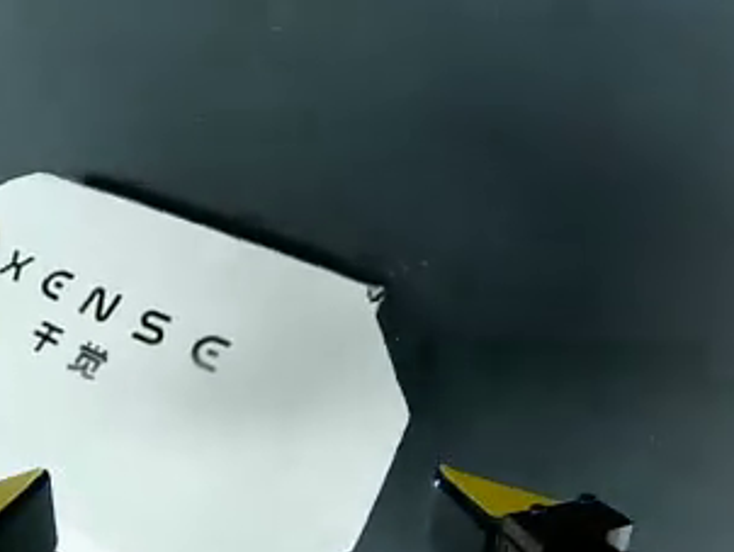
**What depth would a depth sensor at the camera report for point (662,441) in centimeters? Format: JSON**
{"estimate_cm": 23.1}

**How much distance lies between point (448,358) and point (501,251), point to point in centimeters? Format: JSON**
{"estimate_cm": 5.8}

**camera to point (501,251) distance pls
Use centimeters. Format: JSON**
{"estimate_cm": 24.0}

**Between point (662,441) and point (594,171), what's the distance in centimeters? Format: JSON**
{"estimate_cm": 14.2}

**Which is nearer to the camera, would you say: point (239,280) or point (37,54)? Format: JSON**
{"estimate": "point (239,280)"}

